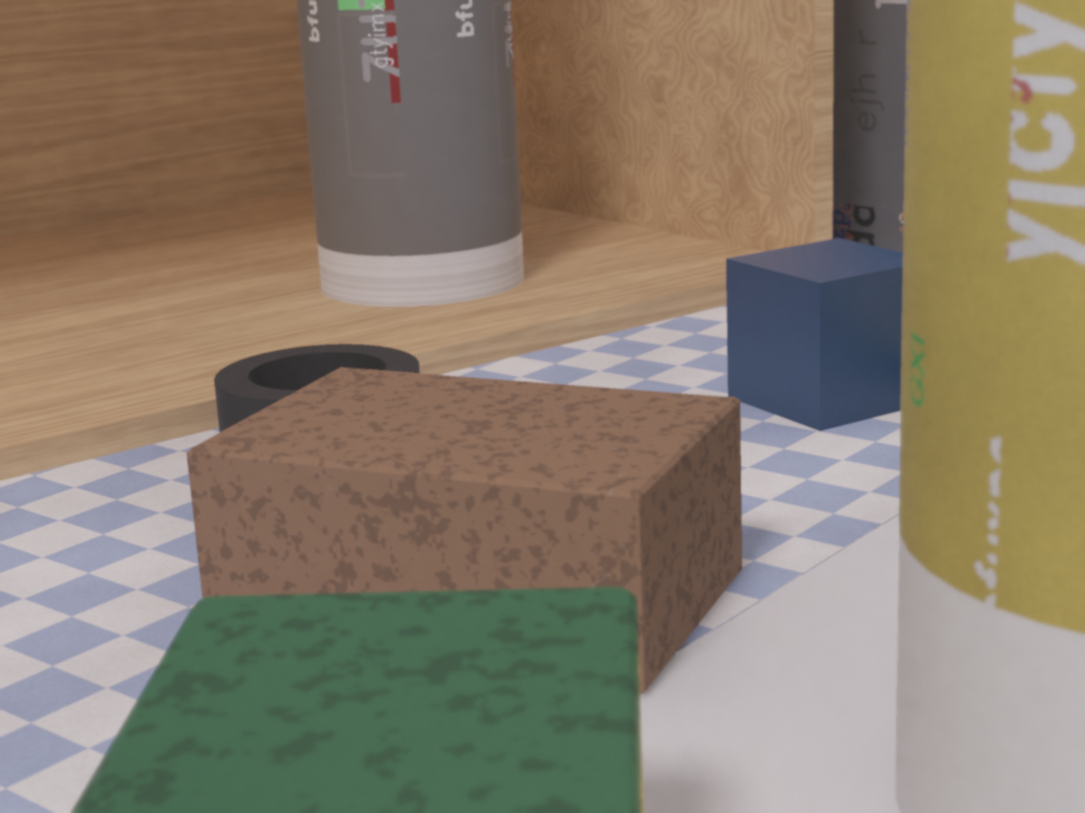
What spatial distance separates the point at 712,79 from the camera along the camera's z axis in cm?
56.2

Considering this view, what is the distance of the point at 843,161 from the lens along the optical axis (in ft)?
1.920

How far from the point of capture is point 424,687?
193 millimetres

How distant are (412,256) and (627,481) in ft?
0.799

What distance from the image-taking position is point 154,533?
359 millimetres

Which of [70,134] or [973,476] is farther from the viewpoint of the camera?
[70,134]

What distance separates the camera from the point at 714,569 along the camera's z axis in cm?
30.8

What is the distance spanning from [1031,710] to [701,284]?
0.320 m

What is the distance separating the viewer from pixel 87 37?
2.129 feet

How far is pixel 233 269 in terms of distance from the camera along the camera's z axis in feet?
1.867

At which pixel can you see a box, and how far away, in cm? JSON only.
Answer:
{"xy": [477, 494], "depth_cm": 27.9}

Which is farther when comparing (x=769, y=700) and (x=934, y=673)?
(x=769, y=700)

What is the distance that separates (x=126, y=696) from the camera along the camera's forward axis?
0.286 meters

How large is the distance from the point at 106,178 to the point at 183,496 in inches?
12.49

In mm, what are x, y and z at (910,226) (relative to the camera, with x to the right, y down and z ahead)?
(46, -23, 217)

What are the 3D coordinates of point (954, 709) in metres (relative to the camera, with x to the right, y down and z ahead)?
(0.052, 0.038, 0.219)

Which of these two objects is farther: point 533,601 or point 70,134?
point 70,134

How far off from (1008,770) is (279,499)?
0.134 metres
